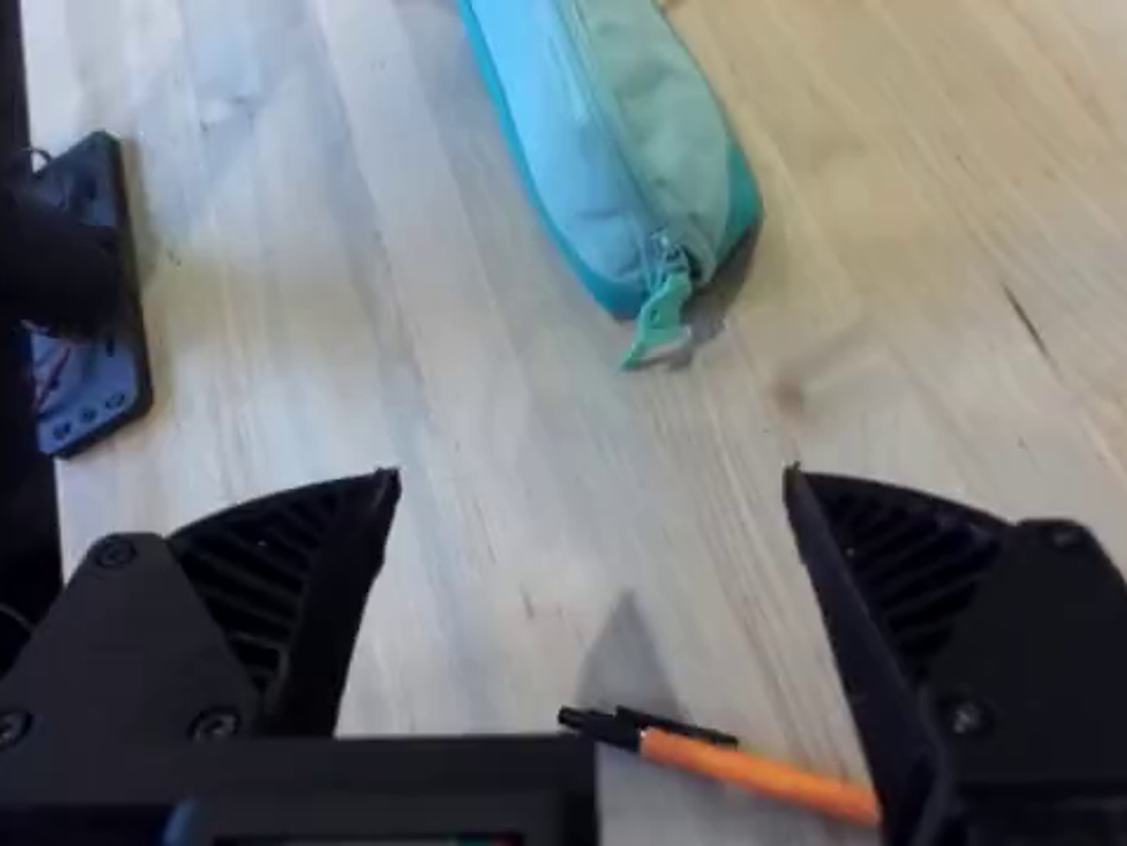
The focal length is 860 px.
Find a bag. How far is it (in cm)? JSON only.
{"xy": [609, 109], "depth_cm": 28.4}
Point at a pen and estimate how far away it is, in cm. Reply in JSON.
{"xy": [677, 743], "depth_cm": 29.5}
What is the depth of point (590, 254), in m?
0.328
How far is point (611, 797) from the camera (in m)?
0.306
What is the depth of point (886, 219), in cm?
33.2
